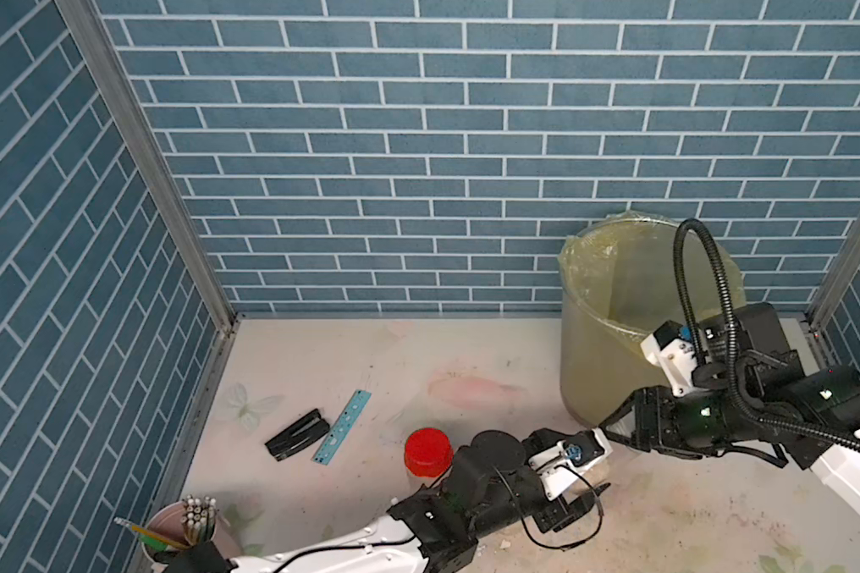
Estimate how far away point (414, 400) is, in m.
1.109
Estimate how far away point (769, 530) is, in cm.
95.5
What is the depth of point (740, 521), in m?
0.962
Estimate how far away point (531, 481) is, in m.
0.618
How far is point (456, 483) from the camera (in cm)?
62.2
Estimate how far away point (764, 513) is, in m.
0.970
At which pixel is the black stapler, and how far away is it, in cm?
(307, 429), 103.4 cm
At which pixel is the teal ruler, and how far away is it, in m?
(345, 422), 1.074 m
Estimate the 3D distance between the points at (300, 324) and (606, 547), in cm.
72.9
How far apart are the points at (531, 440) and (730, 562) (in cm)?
41.2
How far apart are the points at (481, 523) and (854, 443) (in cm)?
35.9
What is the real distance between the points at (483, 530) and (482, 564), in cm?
27.6
